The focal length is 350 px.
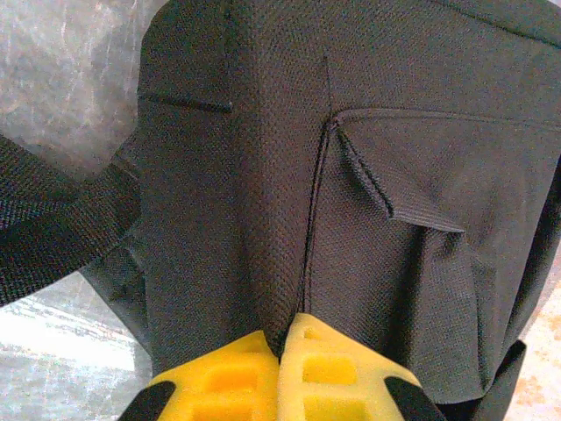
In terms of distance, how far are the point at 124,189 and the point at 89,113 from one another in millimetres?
45

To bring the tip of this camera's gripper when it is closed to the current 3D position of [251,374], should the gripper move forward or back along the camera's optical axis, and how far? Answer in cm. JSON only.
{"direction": "back", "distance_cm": 2.4}

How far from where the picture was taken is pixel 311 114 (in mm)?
99

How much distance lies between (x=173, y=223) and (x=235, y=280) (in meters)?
0.031

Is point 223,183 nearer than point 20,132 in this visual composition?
Yes

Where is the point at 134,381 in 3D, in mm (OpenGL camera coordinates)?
(-90, -108, -217)

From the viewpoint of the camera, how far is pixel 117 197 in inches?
5.72

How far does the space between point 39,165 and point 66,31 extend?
0.060 metres

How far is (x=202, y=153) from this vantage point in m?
0.111

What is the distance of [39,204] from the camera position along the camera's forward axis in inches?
5.25

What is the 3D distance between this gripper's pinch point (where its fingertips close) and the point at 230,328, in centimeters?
2.6

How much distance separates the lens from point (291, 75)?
0.091 metres

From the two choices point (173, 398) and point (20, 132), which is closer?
point (173, 398)

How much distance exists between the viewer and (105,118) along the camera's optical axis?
0.165 meters

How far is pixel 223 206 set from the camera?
110mm

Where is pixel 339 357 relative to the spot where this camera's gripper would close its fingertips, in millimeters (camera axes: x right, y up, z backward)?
(12, 5, 23)

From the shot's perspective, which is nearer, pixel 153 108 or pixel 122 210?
pixel 153 108

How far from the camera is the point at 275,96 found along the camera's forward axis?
86 mm

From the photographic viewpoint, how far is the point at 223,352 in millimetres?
75

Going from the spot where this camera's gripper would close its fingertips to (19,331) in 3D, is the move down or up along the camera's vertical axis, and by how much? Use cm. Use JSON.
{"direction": "down", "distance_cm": 2.6}

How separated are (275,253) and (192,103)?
0.192ft

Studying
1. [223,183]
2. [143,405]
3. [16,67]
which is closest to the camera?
[143,405]

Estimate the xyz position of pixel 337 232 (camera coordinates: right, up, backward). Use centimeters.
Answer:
(2.0, -0.7, -11.2)

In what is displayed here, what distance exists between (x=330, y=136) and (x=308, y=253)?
3.6 cm

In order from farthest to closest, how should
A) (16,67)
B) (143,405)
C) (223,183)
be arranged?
1. (16,67)
2. (223,183)
3. (143,405)

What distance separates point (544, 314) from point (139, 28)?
32.93 inches

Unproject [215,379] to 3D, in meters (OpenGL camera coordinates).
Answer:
(-0.013, -0.035, -0.071)
